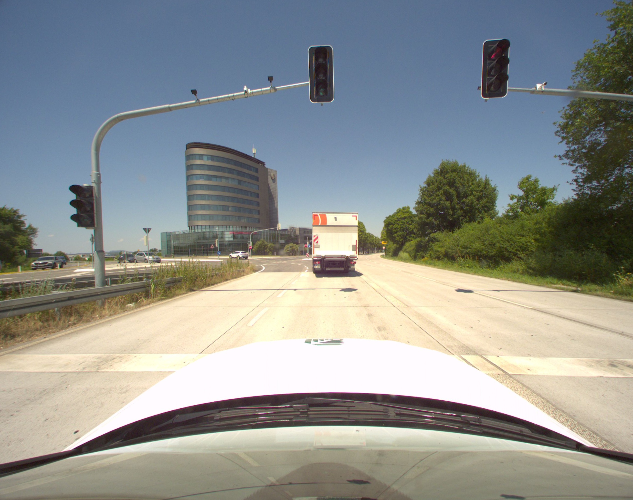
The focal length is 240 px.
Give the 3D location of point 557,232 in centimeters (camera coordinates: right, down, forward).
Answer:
(1501, -102, 1502)

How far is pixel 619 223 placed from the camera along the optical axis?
496 inches

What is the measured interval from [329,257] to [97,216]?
9.23 meters

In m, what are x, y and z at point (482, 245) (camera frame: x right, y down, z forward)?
(12.96, -0.21, 19.01)

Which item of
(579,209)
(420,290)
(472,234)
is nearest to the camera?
(420,290)

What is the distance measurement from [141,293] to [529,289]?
14115 millimetres

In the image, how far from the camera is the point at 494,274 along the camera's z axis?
47.2 ft

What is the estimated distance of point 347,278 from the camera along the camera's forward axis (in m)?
12.7

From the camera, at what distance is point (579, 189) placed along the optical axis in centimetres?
1208

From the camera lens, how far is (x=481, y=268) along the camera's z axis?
58.3 ft

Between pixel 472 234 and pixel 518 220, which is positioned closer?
pixel 518 220

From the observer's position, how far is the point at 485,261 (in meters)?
18.7

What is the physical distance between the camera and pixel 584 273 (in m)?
11.3

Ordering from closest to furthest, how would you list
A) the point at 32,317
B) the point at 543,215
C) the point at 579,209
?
the point at 32,317
the point at 579,209
the point at 543,215

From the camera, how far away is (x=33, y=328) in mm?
4679

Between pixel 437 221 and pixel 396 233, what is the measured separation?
989 inches

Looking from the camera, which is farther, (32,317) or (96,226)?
(96,226)

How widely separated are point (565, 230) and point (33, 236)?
315 feet

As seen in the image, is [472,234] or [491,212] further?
[491,212]

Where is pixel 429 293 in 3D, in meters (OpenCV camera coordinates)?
(3.81, 1.55, 8.30)

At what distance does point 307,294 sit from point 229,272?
6.98 m

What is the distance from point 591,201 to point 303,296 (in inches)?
576

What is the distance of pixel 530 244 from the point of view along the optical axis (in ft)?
51.3
